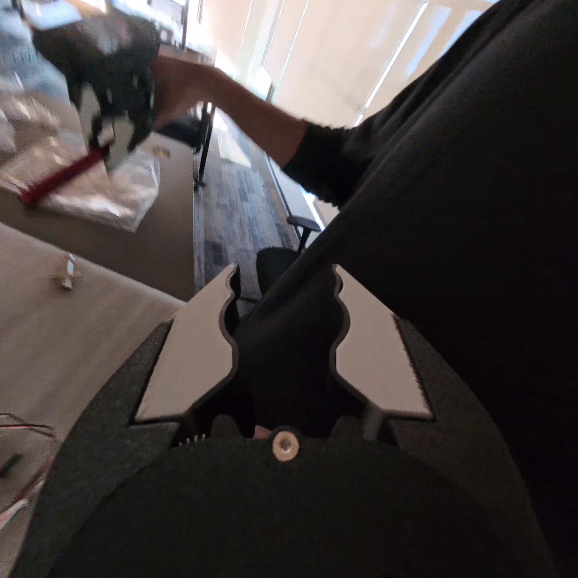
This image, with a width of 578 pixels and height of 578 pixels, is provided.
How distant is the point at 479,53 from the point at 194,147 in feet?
7.834

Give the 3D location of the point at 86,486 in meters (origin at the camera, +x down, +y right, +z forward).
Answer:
(0.040, -0.041, 0.049)

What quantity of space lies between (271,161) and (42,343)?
3938mm

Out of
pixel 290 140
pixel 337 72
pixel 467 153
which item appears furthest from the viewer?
pixel 337 72

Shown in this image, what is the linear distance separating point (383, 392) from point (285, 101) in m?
4.327

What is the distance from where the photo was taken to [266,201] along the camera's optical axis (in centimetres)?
286.9

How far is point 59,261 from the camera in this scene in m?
0.277

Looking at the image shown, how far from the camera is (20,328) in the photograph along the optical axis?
0.222 m

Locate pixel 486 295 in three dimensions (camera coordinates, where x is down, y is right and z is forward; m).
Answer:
(0.004, 0.124, 0.152)

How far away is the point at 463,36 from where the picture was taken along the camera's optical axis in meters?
0.215

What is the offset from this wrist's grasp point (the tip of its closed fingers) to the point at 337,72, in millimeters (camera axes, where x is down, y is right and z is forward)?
(-2182, 494, 2310)

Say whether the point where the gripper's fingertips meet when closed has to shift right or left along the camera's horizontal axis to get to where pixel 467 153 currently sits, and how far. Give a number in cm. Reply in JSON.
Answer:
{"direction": "right", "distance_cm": 12.5}

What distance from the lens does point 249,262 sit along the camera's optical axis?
2.034 meters

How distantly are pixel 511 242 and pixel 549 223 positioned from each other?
0.018 metres

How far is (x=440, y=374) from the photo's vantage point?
0.071 metres

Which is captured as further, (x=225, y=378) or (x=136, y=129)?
(x=136, y=129)

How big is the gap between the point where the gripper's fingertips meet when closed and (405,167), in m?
0.140

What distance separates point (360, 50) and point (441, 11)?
2.383 feet

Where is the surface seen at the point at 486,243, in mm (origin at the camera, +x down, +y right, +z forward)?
(-29, 126, 155)

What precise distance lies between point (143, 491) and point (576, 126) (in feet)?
0.793

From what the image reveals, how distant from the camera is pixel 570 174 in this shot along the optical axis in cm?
13.3

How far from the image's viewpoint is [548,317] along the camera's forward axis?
0.133 m

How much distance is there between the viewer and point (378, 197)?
0.216 m

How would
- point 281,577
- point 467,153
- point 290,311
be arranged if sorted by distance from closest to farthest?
point 281,577 < point 467,153 < point 290,311

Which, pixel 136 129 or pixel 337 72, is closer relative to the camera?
pixel 136 129

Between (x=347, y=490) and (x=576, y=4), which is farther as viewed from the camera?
(x=576, y=4)

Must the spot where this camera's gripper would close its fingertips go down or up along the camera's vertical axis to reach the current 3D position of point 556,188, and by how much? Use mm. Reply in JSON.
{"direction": "up", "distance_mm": 42}
